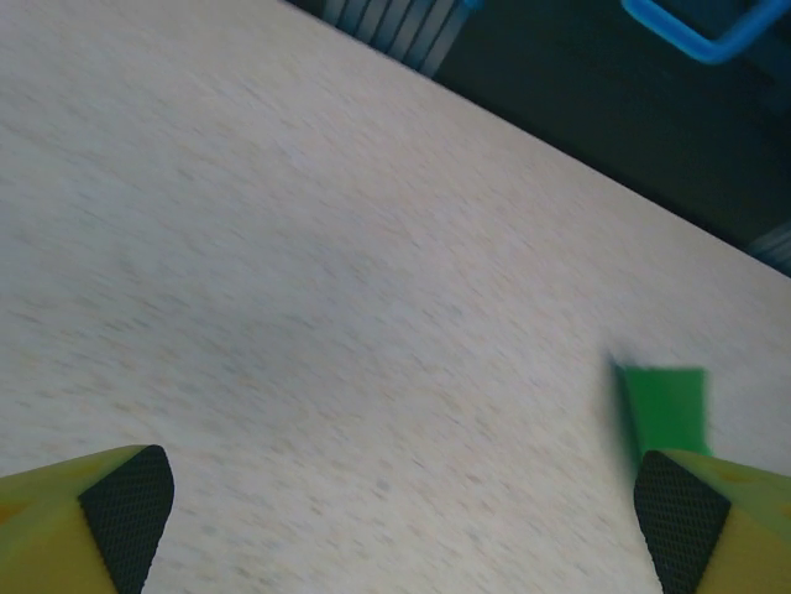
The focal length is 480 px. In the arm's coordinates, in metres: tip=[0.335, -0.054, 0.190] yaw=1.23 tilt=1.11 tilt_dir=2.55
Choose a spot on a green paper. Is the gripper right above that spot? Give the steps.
Green paper: at (664, 406)
Going straight down, the gripper lands at: (233, 550)
Error right in the picture ~ 0.307 m
Error up in the picture ~ 0.114 m
Picture right, in the arm's axes = (cos(yaw), sin(yaw)) = (cos(1.23), sin(1.23)) = (0.334, 0.942)
Picture up, in the arm's axes = (-sin(yaw), cos(yaw)) = (-0.942, 0.334)
Move = error right * picture right + error up * picture up = 0.307 * (0.334, 0.942) + 0.114 * (-0.942, 0.334) = (-0.005, 0.327) m
Goal = tip + move = (0.335, -0.054) + (-0.005, 0.327) = (0.330, 0.273) m
Length of the move = sqrt((-0.005)**2 + 0.327**2) = 0.327 m
Lined up (within 0.02 m)? 0.327 >= 0.02, so no
